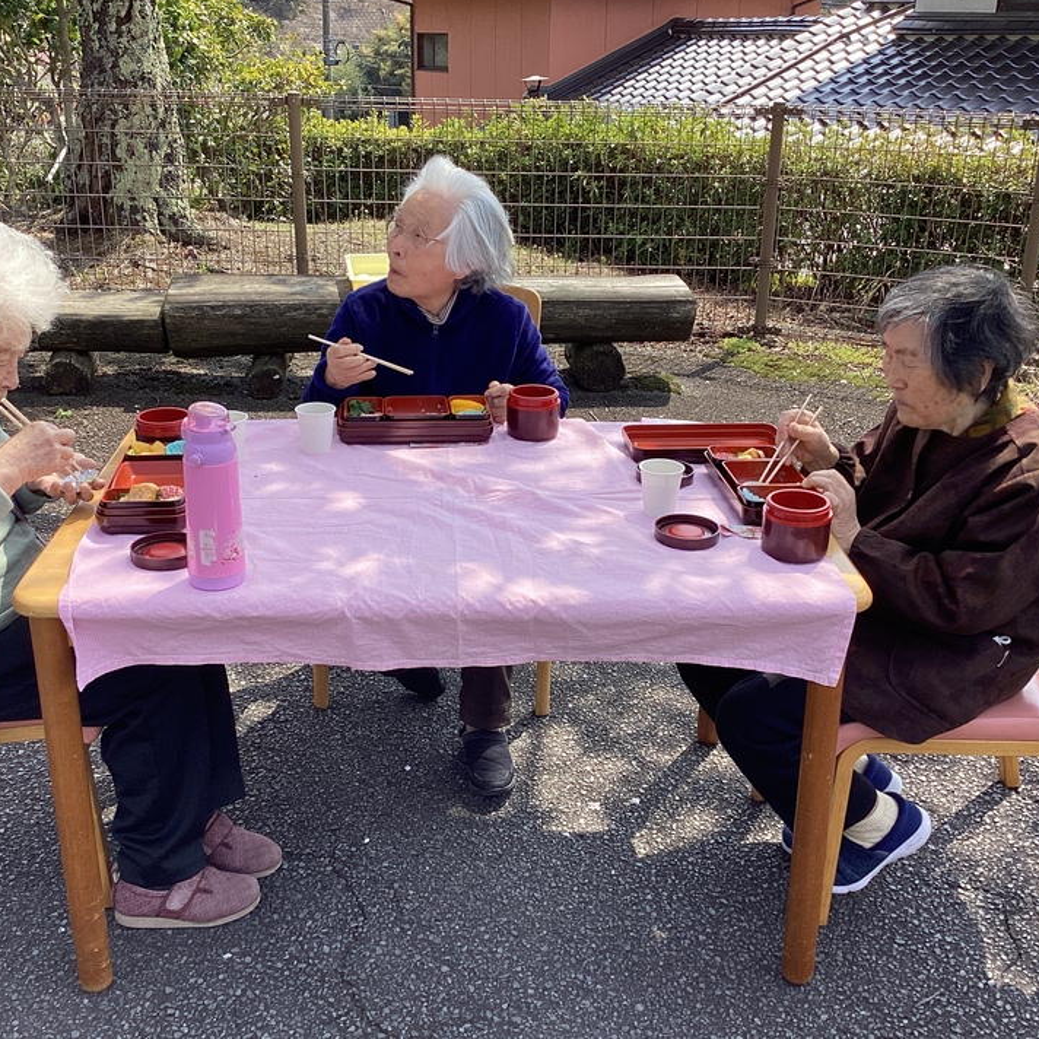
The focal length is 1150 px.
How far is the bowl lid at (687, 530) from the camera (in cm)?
214.6
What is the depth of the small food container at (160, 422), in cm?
263.3
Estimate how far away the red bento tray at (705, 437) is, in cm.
267.8
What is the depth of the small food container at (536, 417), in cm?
273.6
